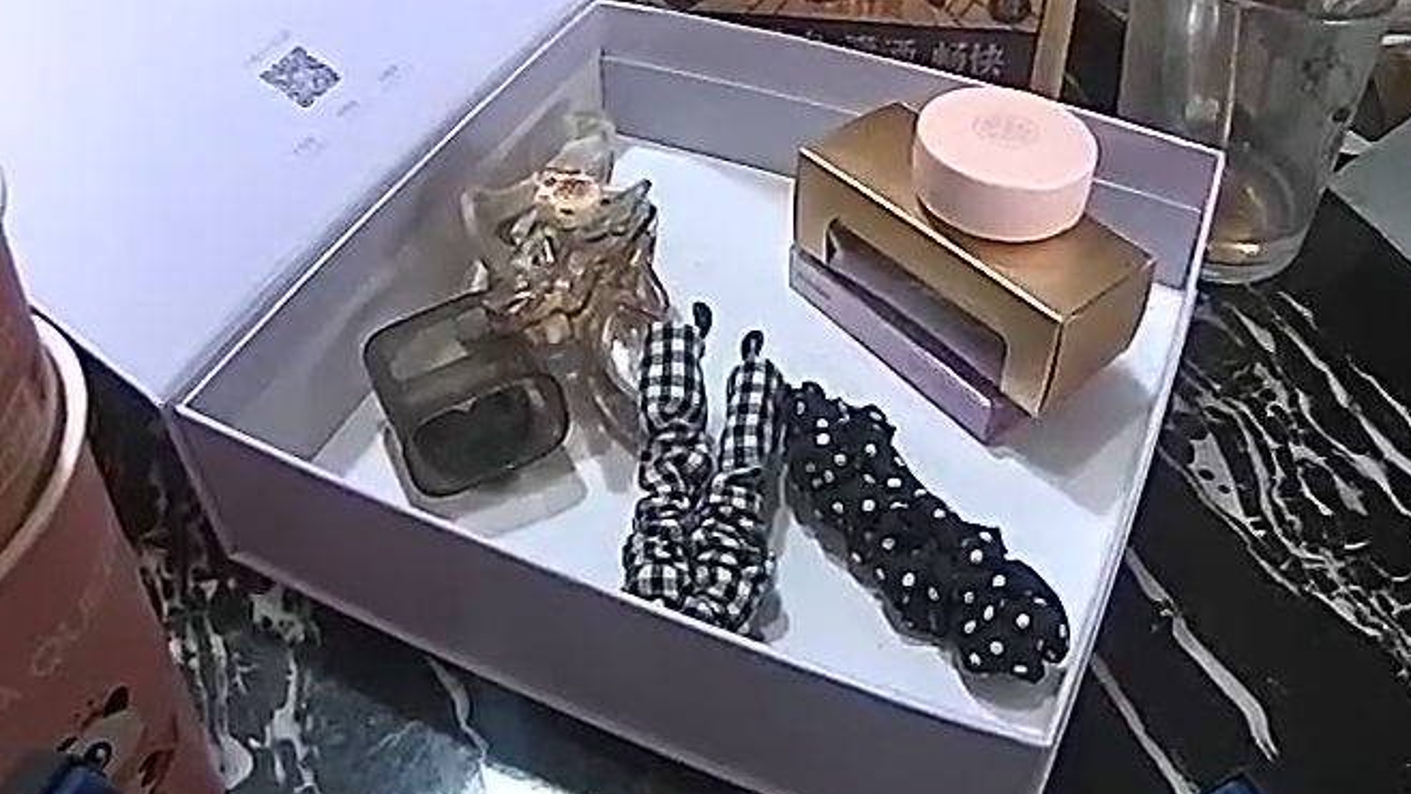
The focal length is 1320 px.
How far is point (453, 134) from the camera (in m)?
0.39
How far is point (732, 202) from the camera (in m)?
0.45
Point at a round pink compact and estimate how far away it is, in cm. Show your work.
Pixel: (1002, 168)
Opposite edges: (914, 154), (1095, 177)
Span in the image = sqrt((1095 - 914)**2 + (177 - 154)**2) = 182 px
Physical span ~ 4.9 cm
Depth = focal length * physical span / span in the image = 1320 * 4.9 / 182 = 35.5 cm
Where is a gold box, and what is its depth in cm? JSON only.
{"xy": [1062, 303], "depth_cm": 32.5}
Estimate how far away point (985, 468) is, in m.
0.36
